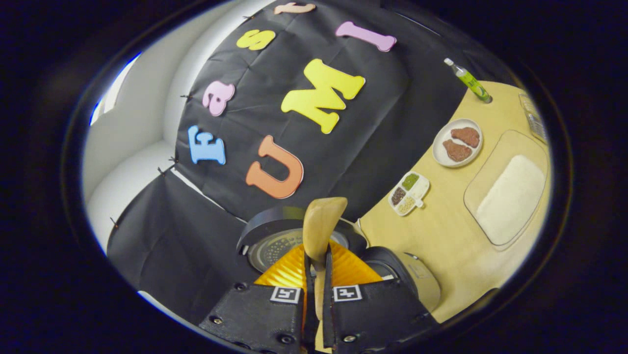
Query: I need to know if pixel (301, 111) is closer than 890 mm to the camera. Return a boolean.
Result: True
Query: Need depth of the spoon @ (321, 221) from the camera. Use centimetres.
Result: 10 cm
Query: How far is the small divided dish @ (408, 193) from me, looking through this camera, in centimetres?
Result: 50 cm
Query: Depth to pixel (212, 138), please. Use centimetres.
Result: 74 cm
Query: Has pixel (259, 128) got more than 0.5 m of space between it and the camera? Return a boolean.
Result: True
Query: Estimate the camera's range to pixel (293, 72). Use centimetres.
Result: 56 cm
